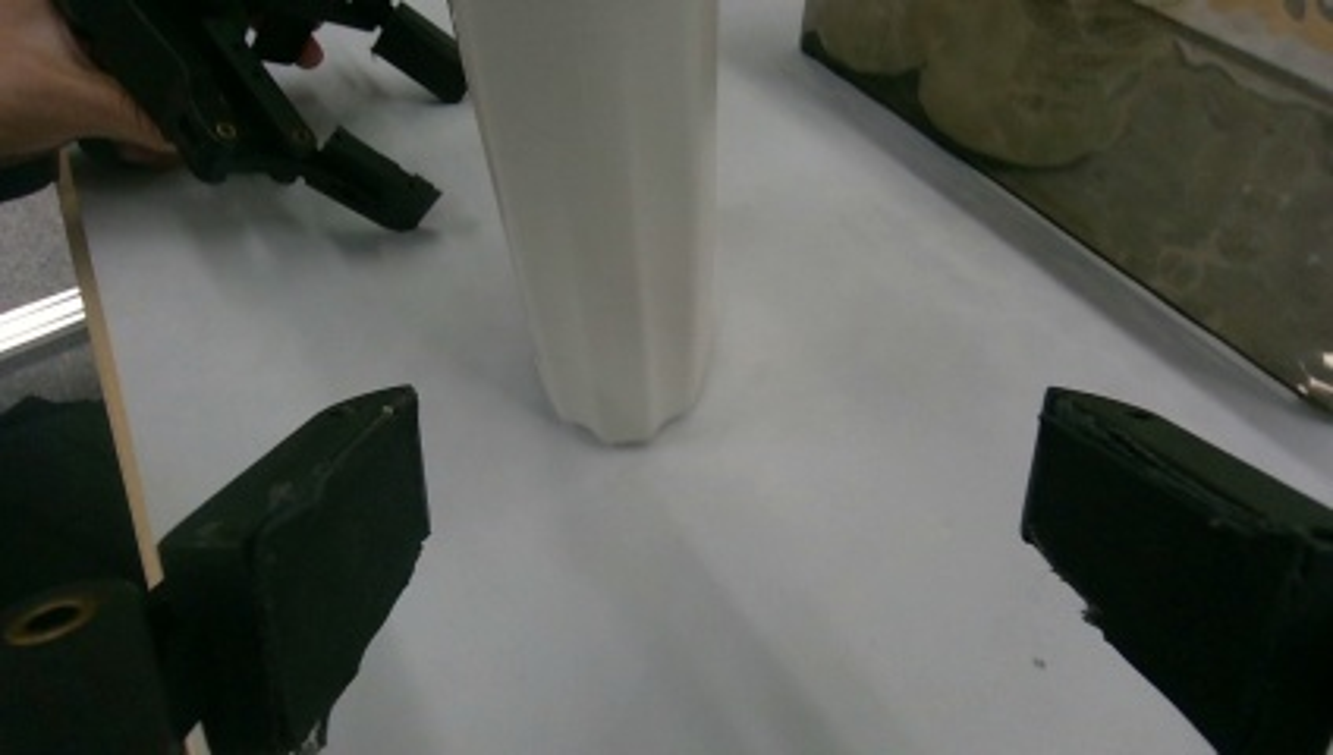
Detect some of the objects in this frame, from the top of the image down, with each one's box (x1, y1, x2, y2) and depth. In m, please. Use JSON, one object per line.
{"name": "white fluted vase", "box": [453, 0, 717, 444], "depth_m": 0.133}
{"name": "green patterned box", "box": [802, 0, 1333, 409], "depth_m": 0.197}

